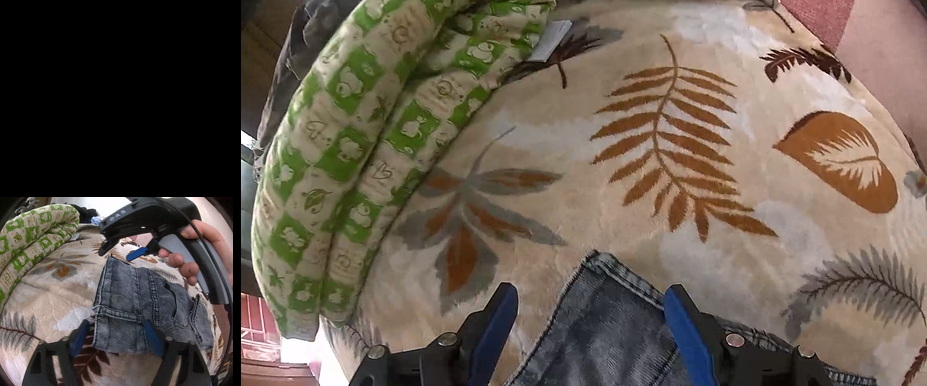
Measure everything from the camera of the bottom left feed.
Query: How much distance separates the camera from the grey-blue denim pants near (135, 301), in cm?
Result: 14 cm.
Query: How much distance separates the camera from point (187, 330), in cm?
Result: 16 cm.
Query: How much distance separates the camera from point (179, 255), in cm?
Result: 7 cm.
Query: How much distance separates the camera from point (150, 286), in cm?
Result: 17 cm.
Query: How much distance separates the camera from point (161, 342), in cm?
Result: 6 cm.
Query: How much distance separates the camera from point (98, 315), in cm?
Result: 10 cm.
